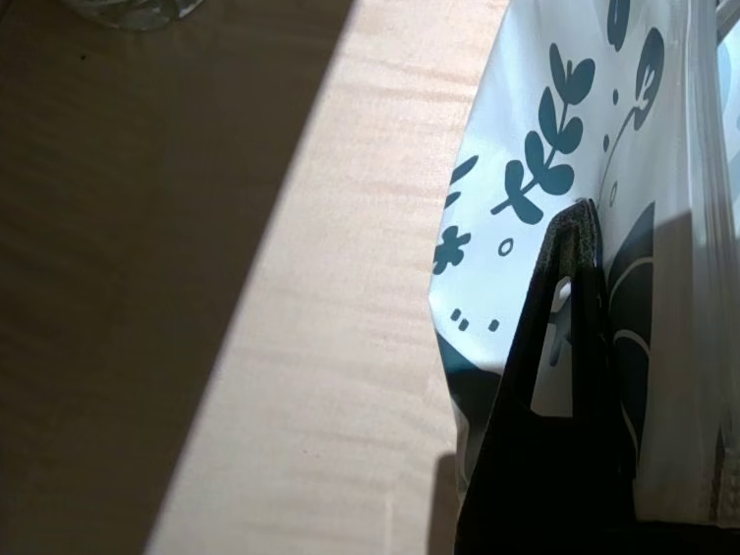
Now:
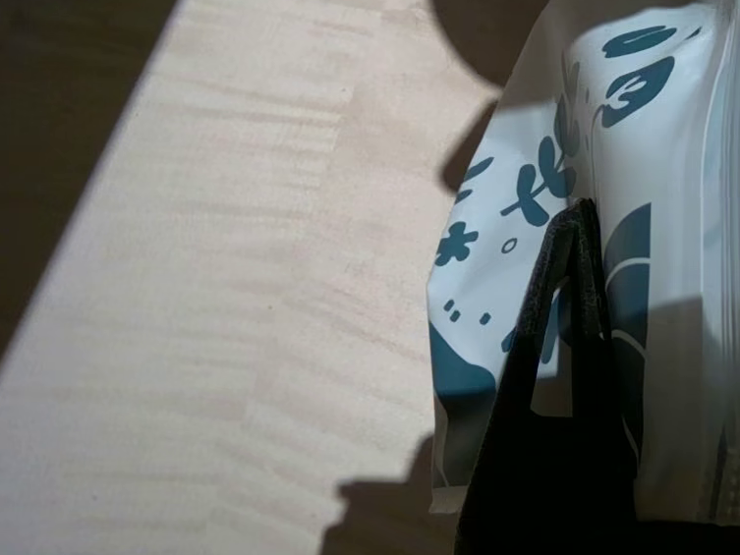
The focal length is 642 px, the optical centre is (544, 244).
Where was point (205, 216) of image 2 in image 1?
[391, 197]
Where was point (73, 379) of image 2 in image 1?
[284, 345]
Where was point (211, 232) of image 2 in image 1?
[396, 212]
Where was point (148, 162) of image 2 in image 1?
[340, 143]
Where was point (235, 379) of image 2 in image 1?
[418, 355]
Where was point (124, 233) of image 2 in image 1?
[321, 211]
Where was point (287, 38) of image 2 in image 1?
[463, 13]
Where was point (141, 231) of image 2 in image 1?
[335, 210]
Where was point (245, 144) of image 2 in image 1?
[425, 125]
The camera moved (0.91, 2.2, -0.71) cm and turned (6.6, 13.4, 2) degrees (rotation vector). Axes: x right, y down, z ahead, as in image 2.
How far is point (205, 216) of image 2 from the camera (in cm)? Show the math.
Same point in image 1: (391, 197)
Lens distortion: small
Without the rotation = (391, 197) rotated by (-6.6, -13.4, -2) degrees = (219, 279)
Parallax in y = 279 - 216 = 63 px
Pixels from centre = 279 - 244 = 35 px
Depth = (focal length × move down - pixels from centre × move ahead) / parallax = (642 × 2.2 - 35 × (-0.71)) / 63 = (1412.4 - (-24.85)) / 63 = 1437.25 / 63 = 22.8 cm
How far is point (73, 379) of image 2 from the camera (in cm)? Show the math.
Same point in image 1: (284, 345)
Lens distortion: too large to triangulate
Estimated depth ≈ 20.7 cm
